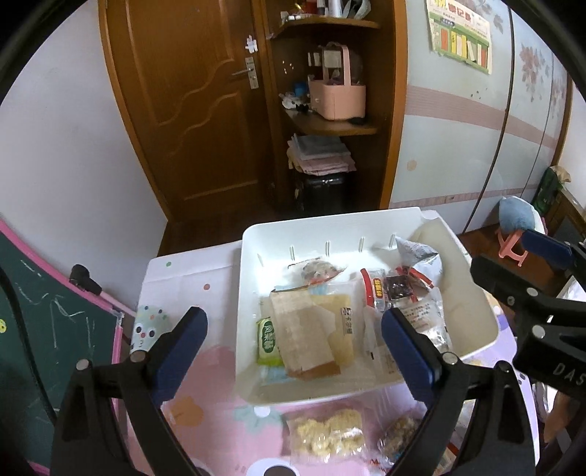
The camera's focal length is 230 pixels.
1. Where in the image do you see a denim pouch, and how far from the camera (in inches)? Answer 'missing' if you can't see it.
missing
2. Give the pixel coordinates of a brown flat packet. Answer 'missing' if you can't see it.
300,330
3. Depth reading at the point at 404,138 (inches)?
Close to 27.4 inches.
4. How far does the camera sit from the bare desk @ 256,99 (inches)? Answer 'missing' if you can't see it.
missing
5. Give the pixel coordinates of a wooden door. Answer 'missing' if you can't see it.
190,102
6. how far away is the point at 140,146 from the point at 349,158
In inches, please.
Roughly 48.4 inches.
